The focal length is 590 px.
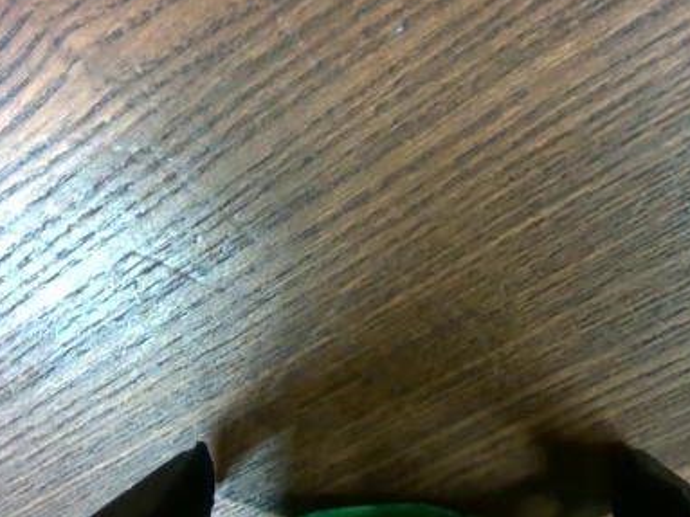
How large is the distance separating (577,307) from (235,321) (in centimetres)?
5.3

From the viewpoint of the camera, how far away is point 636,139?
77mm

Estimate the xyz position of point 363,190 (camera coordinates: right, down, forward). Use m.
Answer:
(0.003, -0.010, 0.086)

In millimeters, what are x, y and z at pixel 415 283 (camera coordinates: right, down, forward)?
(11, 4, 88)

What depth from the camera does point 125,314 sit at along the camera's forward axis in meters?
0.098

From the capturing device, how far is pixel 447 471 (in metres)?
0.097

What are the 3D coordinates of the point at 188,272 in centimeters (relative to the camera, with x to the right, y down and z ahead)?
(-2.4, 0.2, 9.4)

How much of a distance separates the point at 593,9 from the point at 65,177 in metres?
0.079

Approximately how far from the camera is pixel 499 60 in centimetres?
7.7

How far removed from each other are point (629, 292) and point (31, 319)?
9.5 cm

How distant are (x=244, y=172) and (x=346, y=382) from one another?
0.120 ft

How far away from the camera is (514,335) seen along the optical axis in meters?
0.088

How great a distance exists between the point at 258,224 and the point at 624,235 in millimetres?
54

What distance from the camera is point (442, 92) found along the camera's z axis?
0.262ft

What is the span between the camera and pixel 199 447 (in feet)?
0.318

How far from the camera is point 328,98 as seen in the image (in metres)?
0.083

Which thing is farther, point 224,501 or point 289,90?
point 224,501

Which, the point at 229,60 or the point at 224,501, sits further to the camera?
the point at 224,501

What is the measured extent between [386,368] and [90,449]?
0.180ft

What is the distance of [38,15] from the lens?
87mm

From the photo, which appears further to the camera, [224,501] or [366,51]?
[224,501]
